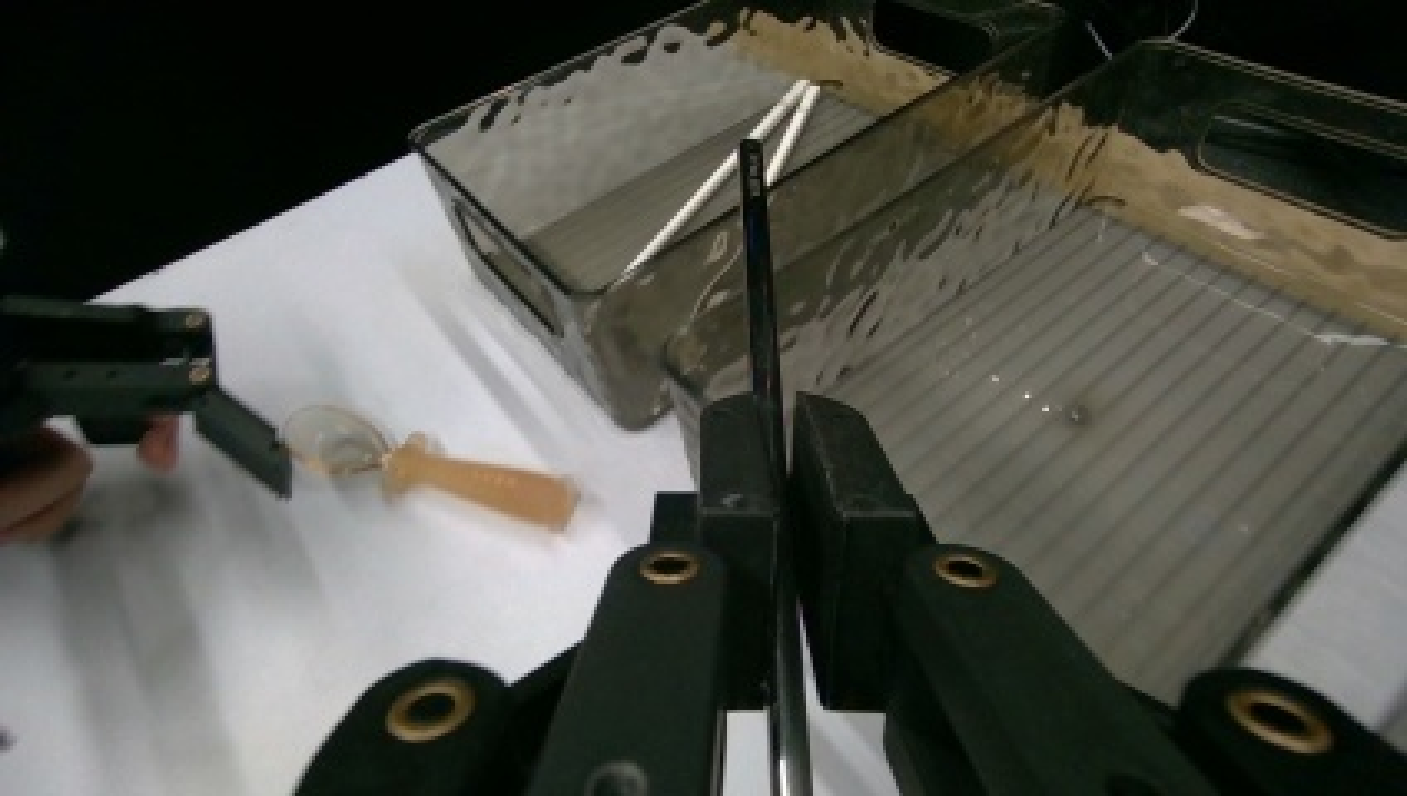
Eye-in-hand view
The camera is 0.229 metres above the table.
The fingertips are 0.138 metres off the table.
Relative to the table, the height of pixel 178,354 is 0.071 metres.
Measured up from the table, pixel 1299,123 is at 0.058 metres.
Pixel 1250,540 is 0.000 metres above the table.
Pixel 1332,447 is 0.000 metres above the table.
